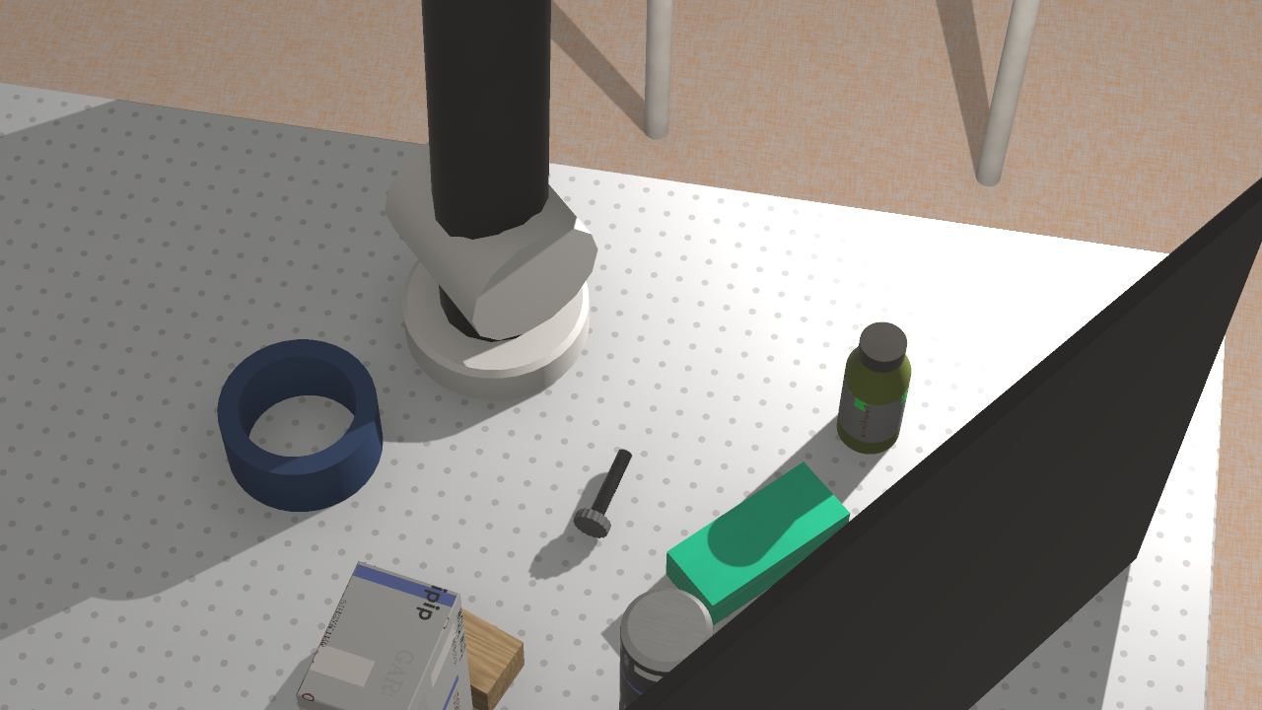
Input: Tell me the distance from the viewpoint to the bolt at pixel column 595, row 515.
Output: Roughly 1.52 meters.
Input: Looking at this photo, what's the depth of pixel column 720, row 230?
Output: 1.68 meters or so.
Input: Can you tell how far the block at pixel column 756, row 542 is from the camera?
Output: Approximately 1.51 meters.
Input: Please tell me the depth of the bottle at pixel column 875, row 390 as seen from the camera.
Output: I'd say 1.52 meters.
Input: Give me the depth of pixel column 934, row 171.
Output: Maybe 2.70 meters.
